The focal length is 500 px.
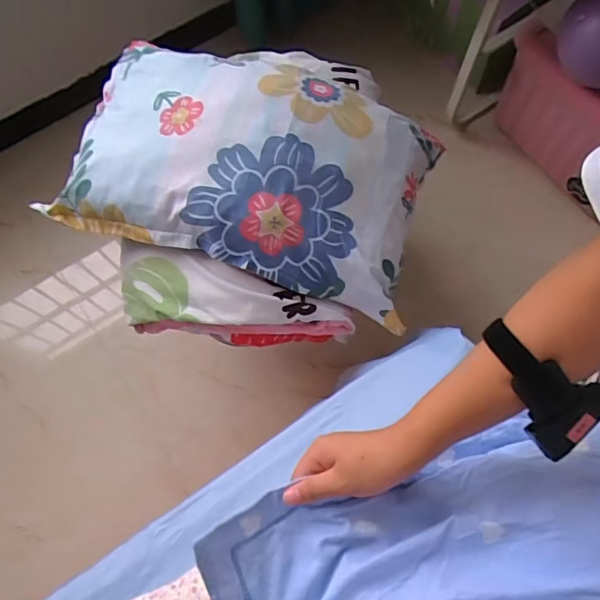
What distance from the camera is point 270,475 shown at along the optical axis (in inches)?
27.57

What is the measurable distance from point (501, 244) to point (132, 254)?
3.491 ft

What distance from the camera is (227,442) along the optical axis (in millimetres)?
1204

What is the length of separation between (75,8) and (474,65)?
1125 millimetres

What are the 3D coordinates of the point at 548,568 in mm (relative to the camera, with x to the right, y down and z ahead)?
(198, 215, 402)

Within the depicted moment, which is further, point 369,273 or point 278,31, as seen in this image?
point 278,31

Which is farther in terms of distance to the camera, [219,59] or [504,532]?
[219,59]

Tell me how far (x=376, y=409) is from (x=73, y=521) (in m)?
0.855

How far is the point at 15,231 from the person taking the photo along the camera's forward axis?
4.593ft

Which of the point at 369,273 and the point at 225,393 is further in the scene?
the point at 225,393

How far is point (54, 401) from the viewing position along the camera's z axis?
1.235 m

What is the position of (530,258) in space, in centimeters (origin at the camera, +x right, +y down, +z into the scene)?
(61.6, -11.1, 134.8)

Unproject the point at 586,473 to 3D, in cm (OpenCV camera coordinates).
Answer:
(24.9, 15.1, 43.8)

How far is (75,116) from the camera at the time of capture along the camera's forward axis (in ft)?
4.643

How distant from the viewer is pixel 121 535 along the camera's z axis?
3.751 ft

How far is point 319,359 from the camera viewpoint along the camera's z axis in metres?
1.247

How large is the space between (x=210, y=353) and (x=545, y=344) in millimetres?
996

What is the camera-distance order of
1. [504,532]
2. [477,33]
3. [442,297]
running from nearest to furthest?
[504,532] → [477,33] → [442,297]

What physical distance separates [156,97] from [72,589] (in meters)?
0.737

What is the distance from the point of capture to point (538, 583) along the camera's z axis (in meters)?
0.396

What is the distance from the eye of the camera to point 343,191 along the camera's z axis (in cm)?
78.9

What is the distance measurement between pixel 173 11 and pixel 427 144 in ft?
3.140

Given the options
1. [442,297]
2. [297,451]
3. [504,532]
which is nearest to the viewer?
[504,532]
